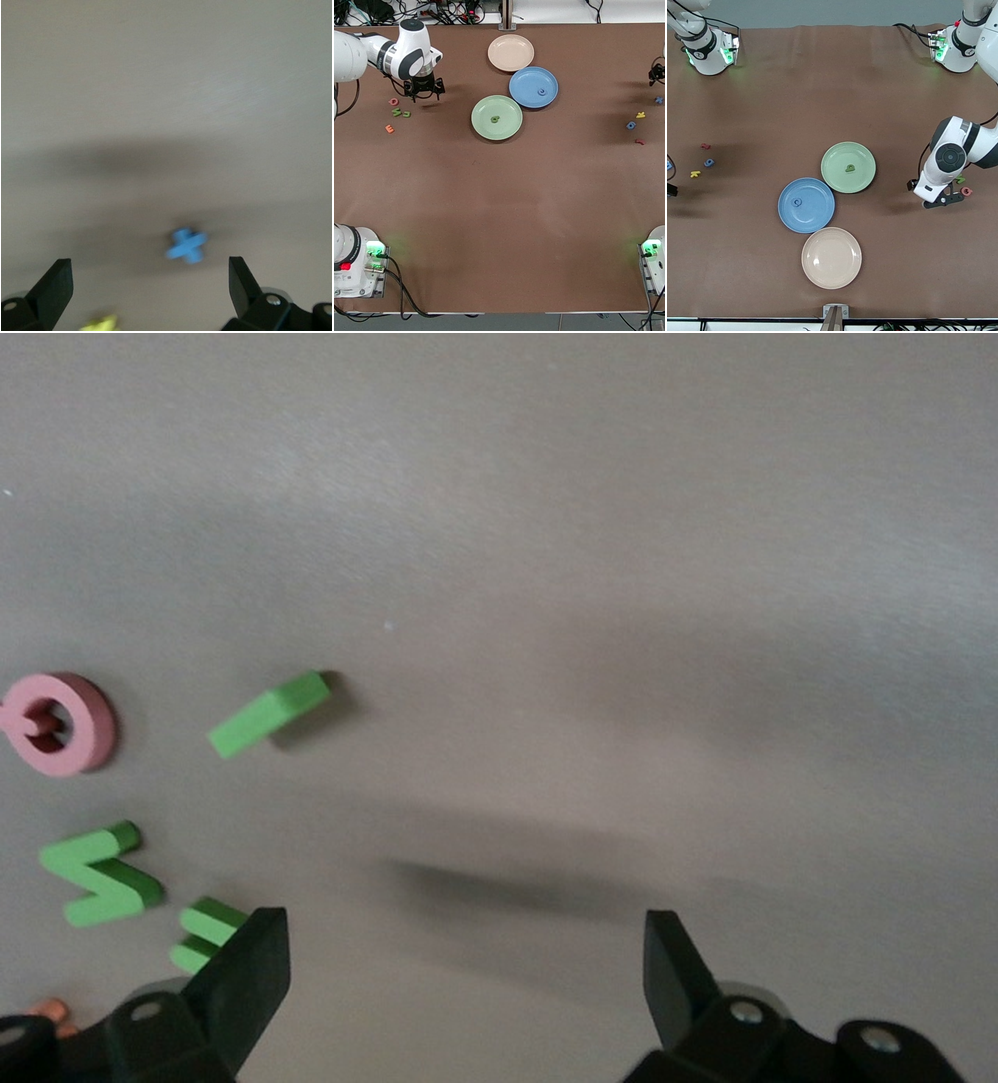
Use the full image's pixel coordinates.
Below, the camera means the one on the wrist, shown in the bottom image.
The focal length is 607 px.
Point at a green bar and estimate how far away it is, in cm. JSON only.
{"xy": [268, 716], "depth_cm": 16.3}
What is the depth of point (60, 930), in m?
0.21
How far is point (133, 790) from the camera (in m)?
0.20
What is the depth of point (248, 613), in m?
0.18
